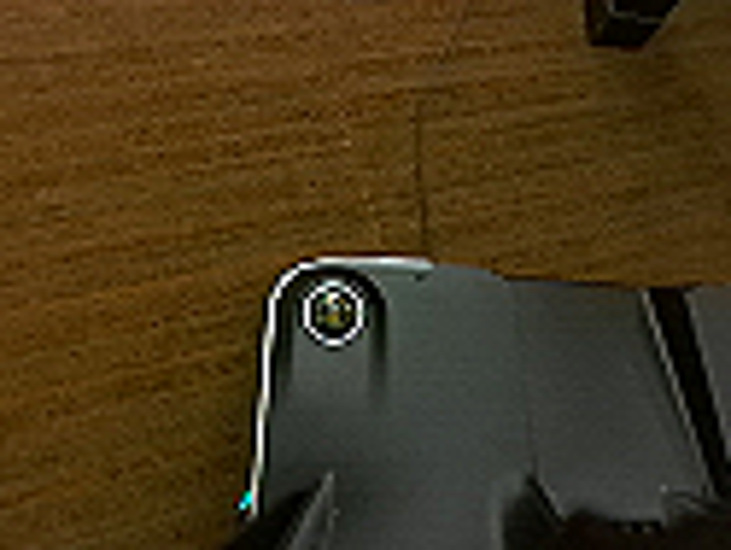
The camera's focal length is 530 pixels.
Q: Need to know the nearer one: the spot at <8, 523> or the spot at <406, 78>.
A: the spot at <8, 523>
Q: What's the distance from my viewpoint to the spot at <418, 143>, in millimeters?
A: 807 millimetres
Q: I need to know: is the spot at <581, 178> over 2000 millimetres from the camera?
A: no
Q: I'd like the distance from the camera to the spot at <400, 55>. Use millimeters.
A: 908 millimetres
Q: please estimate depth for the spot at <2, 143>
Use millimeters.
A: 783 millimetres
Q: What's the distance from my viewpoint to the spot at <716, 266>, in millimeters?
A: 801 millimetres
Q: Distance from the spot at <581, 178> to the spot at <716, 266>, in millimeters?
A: 253 millimetres
